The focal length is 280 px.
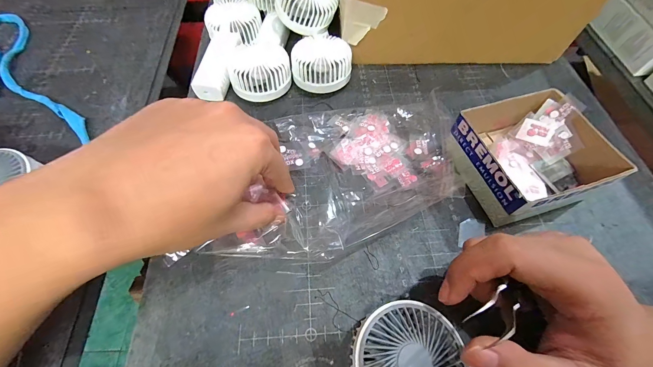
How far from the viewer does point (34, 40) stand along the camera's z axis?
362 mm

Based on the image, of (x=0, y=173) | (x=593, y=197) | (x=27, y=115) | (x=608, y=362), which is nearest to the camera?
(x=608, y=362)

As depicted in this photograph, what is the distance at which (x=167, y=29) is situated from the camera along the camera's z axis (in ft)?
1.23

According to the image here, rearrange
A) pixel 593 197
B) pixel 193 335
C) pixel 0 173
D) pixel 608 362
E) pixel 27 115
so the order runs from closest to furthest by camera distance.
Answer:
1. pixel 608 362
2. pixel 193 335
3. pixel 0 173
4. pixel 593 197
5. pixel 27 115

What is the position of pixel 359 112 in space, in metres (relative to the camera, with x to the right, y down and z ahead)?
(0.035, -0.075, 0.296)

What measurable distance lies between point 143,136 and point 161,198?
3.5 cm

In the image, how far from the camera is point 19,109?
298 mm

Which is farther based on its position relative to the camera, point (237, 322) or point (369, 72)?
point (369, 72)

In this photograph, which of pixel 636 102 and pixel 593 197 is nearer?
pixel 593 197

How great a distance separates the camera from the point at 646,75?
315 millimetres

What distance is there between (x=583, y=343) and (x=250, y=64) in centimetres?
33.1

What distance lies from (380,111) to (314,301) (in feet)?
0.66

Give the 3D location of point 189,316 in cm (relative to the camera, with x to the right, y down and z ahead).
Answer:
(-10.0, 9.6, 20.2)

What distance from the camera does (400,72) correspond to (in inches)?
13.02

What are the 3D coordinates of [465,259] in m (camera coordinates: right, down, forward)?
(0.073, 0.040, 0.148)

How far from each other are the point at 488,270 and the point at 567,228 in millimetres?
159

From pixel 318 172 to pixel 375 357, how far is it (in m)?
0.15

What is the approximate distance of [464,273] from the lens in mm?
145

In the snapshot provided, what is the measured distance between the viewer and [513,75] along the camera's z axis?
0.33 m

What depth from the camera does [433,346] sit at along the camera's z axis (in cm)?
16.1

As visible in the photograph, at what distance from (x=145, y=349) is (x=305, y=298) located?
4.47 inches

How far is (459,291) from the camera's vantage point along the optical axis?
0.15m

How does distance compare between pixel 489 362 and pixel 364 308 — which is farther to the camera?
pixel 364 308
